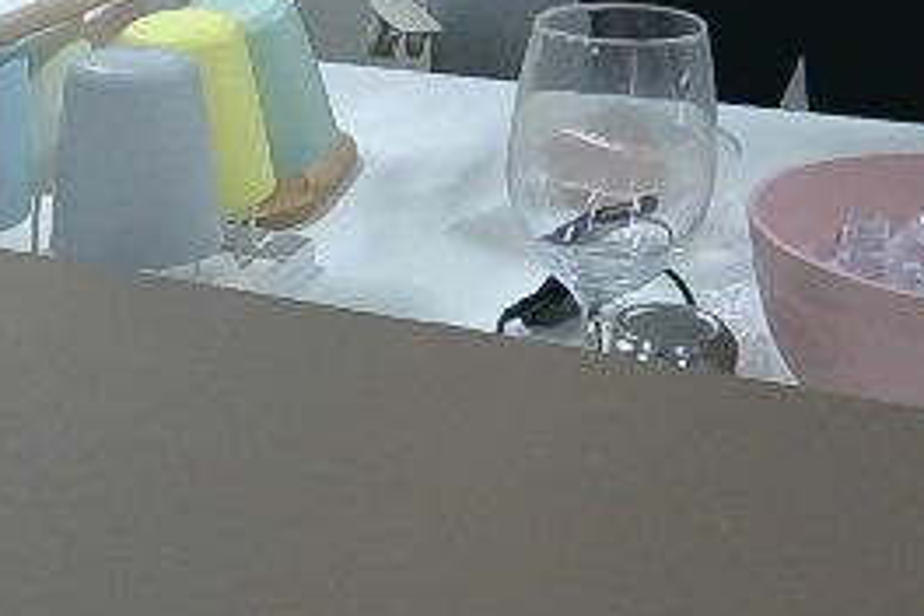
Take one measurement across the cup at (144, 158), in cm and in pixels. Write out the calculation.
Physical span ≈ 6.5 cm
Endpoints: (57, 152), (210, 163)
Apparent span = √((210 − 57)² + (163 − 152)²) = 153 px
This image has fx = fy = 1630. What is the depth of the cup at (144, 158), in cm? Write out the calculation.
Depth = focal length × physical span / apparent span = 1630 × 6.5 / 153 = 69.2 cm
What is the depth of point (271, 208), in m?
0.959
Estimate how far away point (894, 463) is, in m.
0.470
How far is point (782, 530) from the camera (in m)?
0.437
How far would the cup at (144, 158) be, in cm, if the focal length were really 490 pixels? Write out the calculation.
Depth = focal length × physical span / apparent span = 490 × 6.5 / 153 = 20.8 cm
